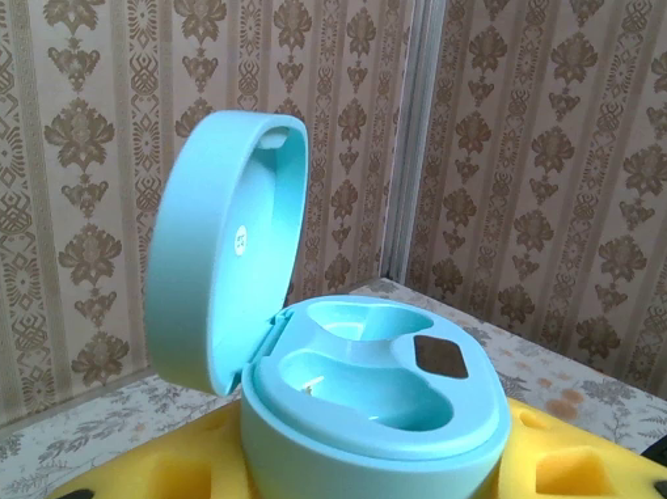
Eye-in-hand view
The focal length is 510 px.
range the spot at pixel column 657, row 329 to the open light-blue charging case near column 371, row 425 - 81.1 centimetres.
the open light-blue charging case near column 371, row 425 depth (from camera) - 6.6 centimetres.
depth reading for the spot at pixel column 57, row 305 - 58.0 centimetres.
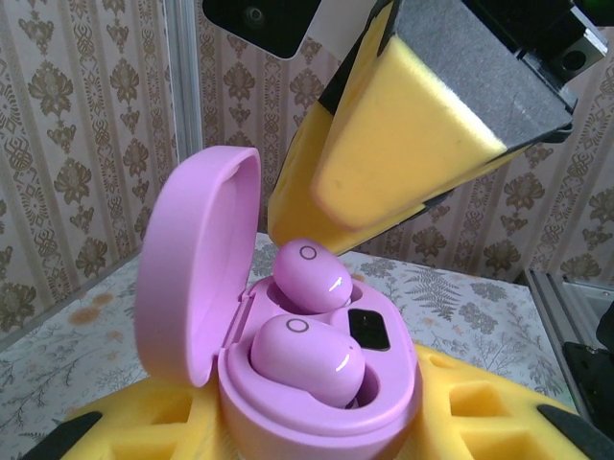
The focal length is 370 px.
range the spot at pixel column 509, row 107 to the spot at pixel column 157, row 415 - 9.5 centimetres.
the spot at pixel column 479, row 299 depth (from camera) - 63.7 centimetres.
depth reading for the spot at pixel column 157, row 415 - 6.4 centimetres.
